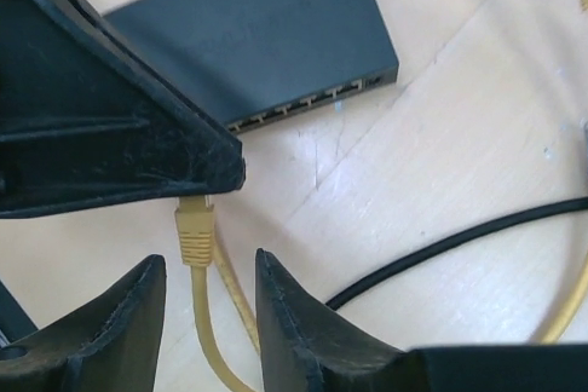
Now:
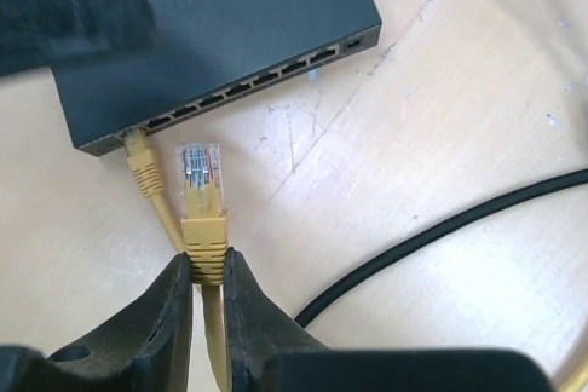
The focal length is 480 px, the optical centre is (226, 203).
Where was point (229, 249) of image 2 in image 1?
[258, 250]
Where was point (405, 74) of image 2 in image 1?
[420, 108]
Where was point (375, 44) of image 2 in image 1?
[394, 81]
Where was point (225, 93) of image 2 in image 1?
[261, 118]
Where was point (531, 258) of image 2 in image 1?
[525, 275]
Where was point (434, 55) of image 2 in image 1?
[446, 92]
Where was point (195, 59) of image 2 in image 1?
[237, 88]
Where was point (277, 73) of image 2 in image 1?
[307, 102]
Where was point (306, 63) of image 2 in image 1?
[333, 95]
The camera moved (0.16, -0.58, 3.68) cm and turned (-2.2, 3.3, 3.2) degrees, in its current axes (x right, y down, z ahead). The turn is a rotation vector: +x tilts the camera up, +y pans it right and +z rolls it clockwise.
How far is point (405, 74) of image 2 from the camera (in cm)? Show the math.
Match in image 1: (420, 108)
Lens distortion: small
Without the rotation = (420, 108) rotated by (2.2, -3.3, -3.2) degrees = (384, 81)
Shift in x = 384 - 405 = -21 px
Pixels from centre = 384 - 226 = 158 px
Depth = (focal length * move right - pixels from centre * move ahead) / shift = (480 * 0.16 - 158 * 3.68) / (-21) = (76.8 - 581.44) / (-21) = -504.64 / (-21) = 24.0 cm
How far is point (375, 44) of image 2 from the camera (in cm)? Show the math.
Match in image 1: (394, 81)
Lens distortion: small
Without the rotation = (394, 81) rotated by (2.2, -3.3, -3.2) degrees = (358, 55)
Shift in x = 358 - 375 = -17 px
Pixels from centre = 358 - 226 = 132 px
Depth = (focal length * move right - pixels from centre * move ahead) / shift = (480 * 0.16 - 132 * 3.68) / (-17) = (76.8 - 485.76) / (-17) = -408.96 / (-17) = 24.1 cm
